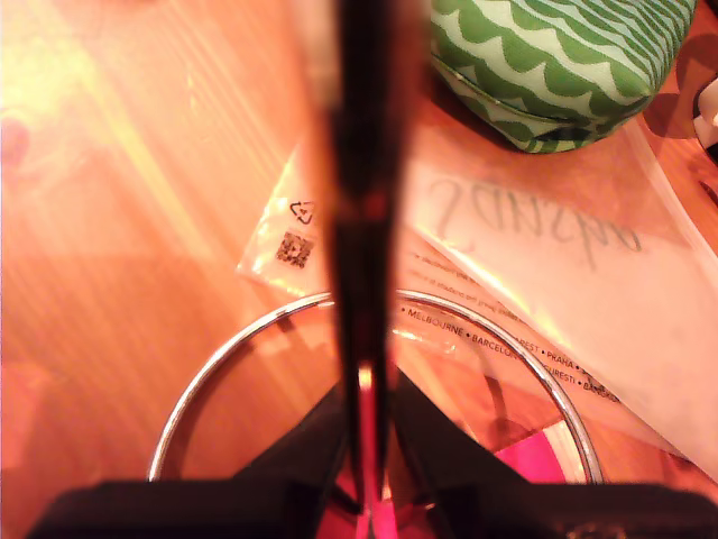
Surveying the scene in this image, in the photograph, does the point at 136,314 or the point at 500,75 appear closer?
the point at 136,314

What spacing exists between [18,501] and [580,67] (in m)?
0.238

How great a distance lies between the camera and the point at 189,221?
0.187m

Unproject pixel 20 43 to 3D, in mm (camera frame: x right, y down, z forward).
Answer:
(-130, -86, 190)

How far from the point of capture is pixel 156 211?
18.5 centimetres

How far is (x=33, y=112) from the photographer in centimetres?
18.3

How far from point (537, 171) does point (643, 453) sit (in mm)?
130

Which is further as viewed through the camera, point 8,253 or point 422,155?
point 422,155

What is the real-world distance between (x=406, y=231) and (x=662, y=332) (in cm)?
12.7

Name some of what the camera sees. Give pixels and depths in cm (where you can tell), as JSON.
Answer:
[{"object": "ring", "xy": [222, 355]}, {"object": "bagged leaflet", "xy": [537, 281], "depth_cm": 22.1}]

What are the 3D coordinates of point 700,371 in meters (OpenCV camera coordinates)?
(0.151, 0.045, 0.231)

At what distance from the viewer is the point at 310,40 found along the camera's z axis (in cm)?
22.2

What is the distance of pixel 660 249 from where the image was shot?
9.65 inches

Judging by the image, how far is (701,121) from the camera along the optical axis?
27.4 centimetres

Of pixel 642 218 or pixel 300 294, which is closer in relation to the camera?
pixel 300 294

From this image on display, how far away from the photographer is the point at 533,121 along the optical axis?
8.50 inches

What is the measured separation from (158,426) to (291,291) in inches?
2.47

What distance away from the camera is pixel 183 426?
16.7cm
